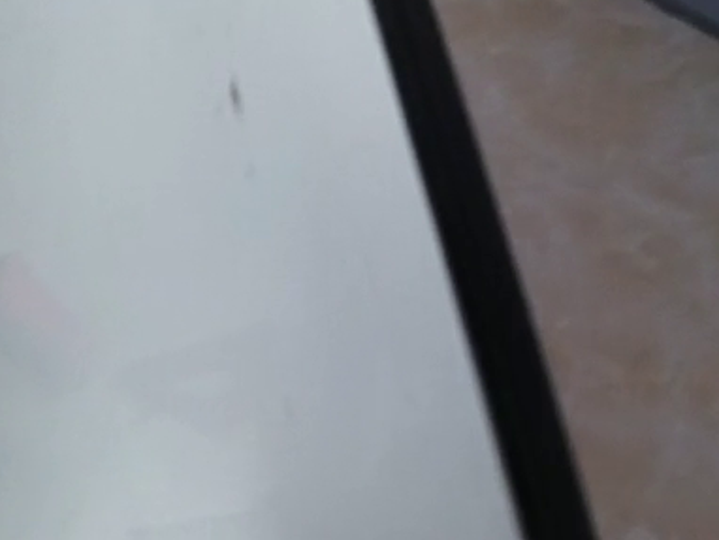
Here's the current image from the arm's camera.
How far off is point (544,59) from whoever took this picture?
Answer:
Depth: 39.7 cm.
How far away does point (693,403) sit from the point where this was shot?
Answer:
About 34.3 cm from the camera.
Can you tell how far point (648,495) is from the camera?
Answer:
Estimated at 33.3 cm.
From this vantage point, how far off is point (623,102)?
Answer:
I'd say 38.7 cm.
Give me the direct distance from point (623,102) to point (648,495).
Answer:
It's about 16.0 cm.
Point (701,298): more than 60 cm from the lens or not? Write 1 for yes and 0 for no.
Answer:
0
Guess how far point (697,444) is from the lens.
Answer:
Close to 33.8 cm.
